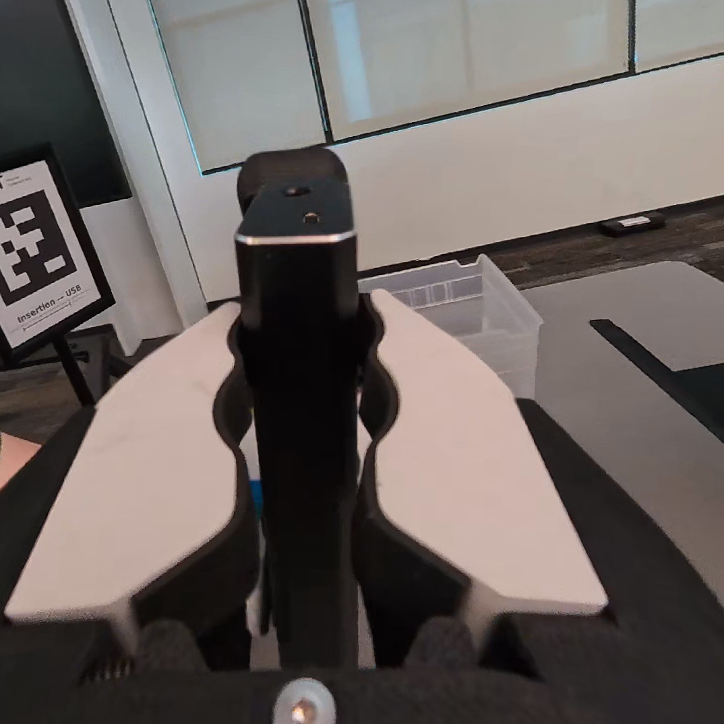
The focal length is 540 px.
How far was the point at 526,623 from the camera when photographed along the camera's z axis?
65 millimetres

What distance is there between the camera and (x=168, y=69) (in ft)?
8.286

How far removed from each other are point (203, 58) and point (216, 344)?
9.858 ft

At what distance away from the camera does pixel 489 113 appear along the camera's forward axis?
9.113 ft

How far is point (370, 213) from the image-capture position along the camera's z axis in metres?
2.946

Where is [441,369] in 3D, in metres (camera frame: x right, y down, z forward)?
(0.014, 0.001, 0.103)

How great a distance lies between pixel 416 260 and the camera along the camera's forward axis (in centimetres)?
309.2

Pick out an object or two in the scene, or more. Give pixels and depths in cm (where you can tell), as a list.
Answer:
- blue plug [256,487]
- hub [296,389]: 12.0 cm

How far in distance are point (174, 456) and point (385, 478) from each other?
32mm

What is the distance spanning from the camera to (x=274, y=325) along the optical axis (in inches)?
4.42

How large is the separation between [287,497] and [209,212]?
117.48 inches

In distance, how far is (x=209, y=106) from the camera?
2.680 metres

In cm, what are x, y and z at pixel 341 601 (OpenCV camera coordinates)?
(-0.7, 6.4, 15.0)

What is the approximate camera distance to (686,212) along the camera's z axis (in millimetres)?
3088
